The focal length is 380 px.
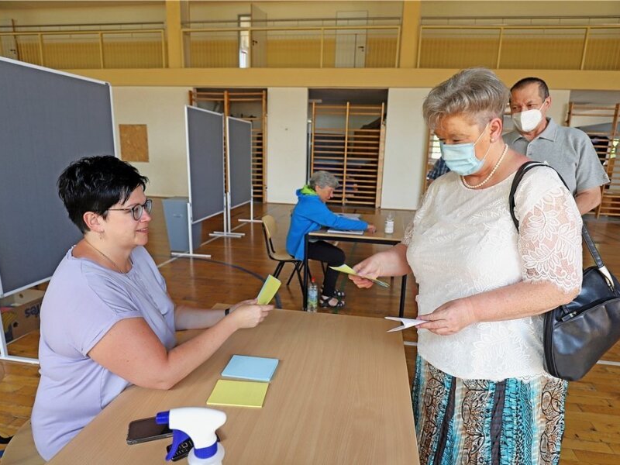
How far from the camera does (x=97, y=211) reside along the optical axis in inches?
45.4

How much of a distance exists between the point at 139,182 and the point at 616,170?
1081 centimetres

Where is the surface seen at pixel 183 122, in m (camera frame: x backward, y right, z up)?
(-9.89, -3.23, 2.83)

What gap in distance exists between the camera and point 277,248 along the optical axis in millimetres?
5698

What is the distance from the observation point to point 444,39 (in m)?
9.33

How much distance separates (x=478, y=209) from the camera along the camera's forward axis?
1.05m

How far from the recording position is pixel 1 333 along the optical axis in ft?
8.57

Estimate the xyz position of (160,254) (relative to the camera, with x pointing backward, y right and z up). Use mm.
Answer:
(-5378, -2063, -306)

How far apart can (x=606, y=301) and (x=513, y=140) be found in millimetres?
1453

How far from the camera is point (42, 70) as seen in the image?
8.60ft

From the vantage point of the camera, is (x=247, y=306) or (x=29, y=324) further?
(x=29, y=324)

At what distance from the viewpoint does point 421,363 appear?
130 cm

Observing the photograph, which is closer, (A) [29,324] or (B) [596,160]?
(B) [596,160]

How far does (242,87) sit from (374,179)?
3.97 m

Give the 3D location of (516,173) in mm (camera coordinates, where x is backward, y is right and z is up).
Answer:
(-984, 544, 156)

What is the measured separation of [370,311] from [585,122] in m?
12.6

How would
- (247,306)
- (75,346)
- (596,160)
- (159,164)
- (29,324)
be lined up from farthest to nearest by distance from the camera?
1. (159,164)
2. (29,324)
3. (596,160)
4. (247,306)
5. (75,346)

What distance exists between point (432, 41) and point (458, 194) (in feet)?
32.0

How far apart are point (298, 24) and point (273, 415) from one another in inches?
435

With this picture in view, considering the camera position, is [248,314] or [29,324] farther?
[29,324]

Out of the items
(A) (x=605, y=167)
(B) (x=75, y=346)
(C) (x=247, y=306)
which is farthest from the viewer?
(A) (x=605, y=167)

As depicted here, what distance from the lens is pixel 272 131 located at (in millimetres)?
9706

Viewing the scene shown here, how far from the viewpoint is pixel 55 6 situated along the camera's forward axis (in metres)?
11.2
